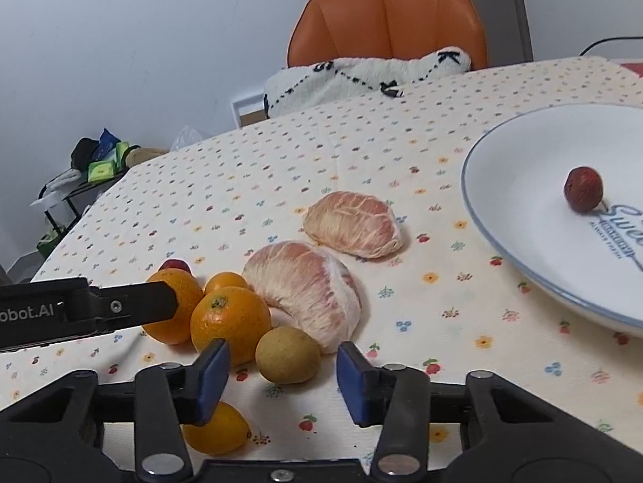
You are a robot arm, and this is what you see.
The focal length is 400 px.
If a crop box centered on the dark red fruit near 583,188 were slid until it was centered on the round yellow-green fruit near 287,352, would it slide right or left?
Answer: left
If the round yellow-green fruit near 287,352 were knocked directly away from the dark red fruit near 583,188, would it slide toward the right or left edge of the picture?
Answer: left
